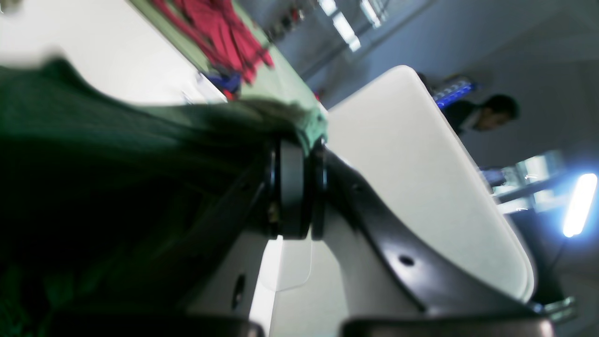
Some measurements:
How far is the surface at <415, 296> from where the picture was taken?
1.9 in
